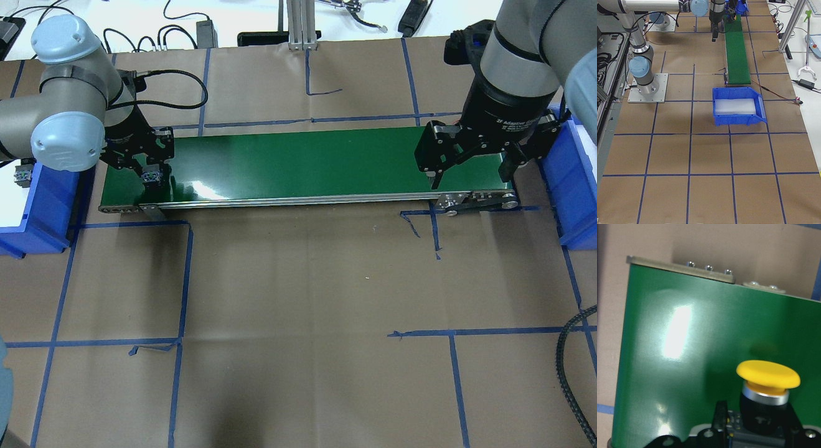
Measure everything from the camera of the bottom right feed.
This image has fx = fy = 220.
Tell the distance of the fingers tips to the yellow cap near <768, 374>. 4.1 cm from the fingertips.
